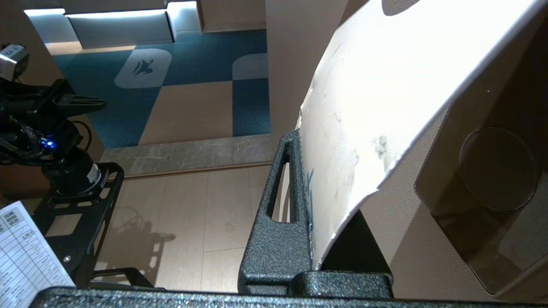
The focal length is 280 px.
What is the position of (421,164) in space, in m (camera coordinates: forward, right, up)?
(0.176, 0.094, -0.006)

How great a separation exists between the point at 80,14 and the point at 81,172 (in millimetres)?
2777

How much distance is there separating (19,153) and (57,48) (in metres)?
3.117

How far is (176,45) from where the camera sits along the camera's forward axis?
2.741m

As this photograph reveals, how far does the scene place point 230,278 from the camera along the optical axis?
968mm

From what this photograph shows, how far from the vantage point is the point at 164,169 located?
139.7cm

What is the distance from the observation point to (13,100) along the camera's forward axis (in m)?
0.436

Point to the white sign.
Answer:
[385,86]

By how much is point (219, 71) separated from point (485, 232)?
2.233 m

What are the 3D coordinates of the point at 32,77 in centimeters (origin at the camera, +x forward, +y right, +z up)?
(120.0, -106.8, 34.7)

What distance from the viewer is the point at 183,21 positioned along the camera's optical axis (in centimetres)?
278.0

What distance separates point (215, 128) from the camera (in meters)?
1.613

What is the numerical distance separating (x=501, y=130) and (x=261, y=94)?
1788 millimetres

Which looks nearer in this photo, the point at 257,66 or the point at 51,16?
the point at 257,66

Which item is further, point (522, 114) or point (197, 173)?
point (197, 173)

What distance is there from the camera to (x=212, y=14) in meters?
2.810

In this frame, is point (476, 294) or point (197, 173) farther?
point (197, 173)

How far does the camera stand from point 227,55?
2.387 meters
